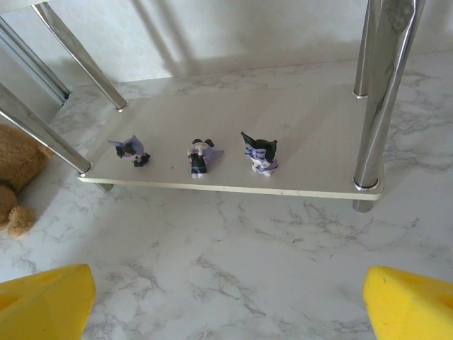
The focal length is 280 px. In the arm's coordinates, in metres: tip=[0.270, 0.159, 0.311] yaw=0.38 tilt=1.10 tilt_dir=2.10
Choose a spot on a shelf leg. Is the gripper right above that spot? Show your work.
Shelf leg: at (400, 15)
Going straight down, the gripper lands: below the image
Gap right in the image ≈ 0.108 m
Gap up in the image ≈ 0.156 m
Image right, in the arm's axes = (cos(yaw), sin(yaw)) = (cos(0.38), sin(0.38)) = (0.929, 0.371)
Image up, in the arm's axes = (-sin(yaw), cos(yaw)) = (-0.371, 0.929)
Move = gap right × image right + gap up × image up = 0.108 × (0.929, 0.371) + 0.156 × (-0.371, 0.929) = (0.042, 0.185) m
New position = tip + move = (0.270, 0.159) + (0.042, 0.185) = (0.312, 0.344) m
Length of the move = √(0.042² + 0.185²) = 0.190 m
Lined up (within 0.02 m)? 0.190 ≥ 0.02, so no
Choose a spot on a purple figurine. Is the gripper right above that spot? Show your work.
Purple figurine: at (131, 148)
Going straight down, the gripper lands: below the image
Gap right in the image ≈ -0.204 m
Gap up in the image ≈ 0.257 m
Image right, in the arm's axes = (cos(yaw), sin(yaw)) = (cos(0.38), sin(0.38)) = (0.929, 0.371)
Image up, in the arm's axes = (-sin(yaw), cos(yaw)) = (-0.371, 0.929)
Move = gap right × image right + gap up × image up = -0.204 × (0.929, 0.371) + 0.257 × (-0.371, 0.929) = (-0.285, 0.163) m
New position = tip + move = (0.270, 0.159) + (-0.285, 0.163) = (-0.015, 0.322) m
Length of the move = √((-0.285)² + 0.163²) = 0.328 m
Lined up (within 0.02 m)? 0.328 ≥ 0.02, so no
